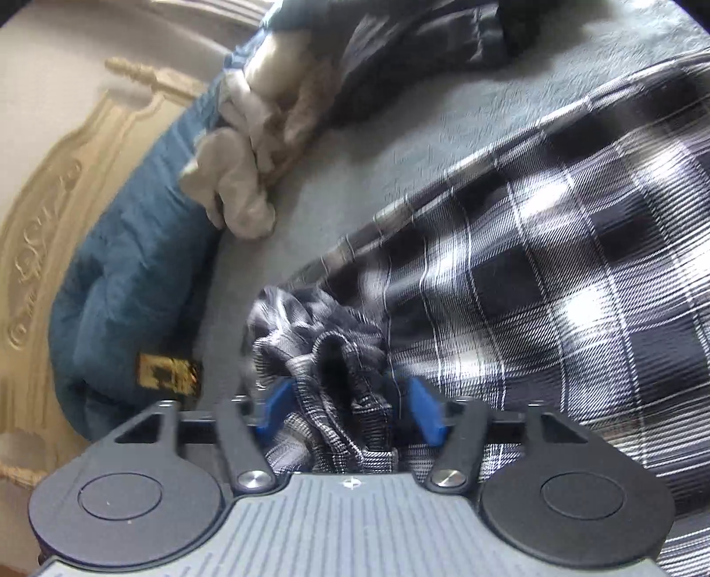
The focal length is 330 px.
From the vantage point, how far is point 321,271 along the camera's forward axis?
10.40 inches

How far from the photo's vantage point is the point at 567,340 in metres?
0.107

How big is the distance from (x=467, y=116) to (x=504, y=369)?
0.167 m

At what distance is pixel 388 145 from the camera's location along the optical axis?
0.256m

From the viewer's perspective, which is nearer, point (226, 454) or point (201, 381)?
point (226, 454)

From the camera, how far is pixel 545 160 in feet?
0.427

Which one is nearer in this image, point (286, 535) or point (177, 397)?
point (286, 535)

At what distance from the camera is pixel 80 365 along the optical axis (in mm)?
580

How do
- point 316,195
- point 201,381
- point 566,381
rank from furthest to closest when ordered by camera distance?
point 201,381, point 316,195, point 566,381

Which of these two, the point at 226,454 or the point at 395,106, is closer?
the point at 226,454

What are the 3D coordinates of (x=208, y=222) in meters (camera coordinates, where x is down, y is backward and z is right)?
(-0.177, -0.656, -0.316)

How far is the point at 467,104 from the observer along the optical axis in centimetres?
19.1

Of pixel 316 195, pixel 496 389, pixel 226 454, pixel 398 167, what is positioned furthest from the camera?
pixel 316 195

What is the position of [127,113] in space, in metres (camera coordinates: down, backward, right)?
(-0.805, -0.978, -0.960)

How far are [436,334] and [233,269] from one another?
46.2 centimetres

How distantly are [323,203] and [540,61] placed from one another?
0.244 m

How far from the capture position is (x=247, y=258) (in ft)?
1.619

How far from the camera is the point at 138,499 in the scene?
0.148 ft

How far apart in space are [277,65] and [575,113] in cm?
38.3

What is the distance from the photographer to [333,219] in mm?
298

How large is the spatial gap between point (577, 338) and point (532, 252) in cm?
4.2

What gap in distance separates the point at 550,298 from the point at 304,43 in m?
0.414

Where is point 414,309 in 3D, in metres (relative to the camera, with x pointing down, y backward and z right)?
(0.004, -0.177, 0.033)
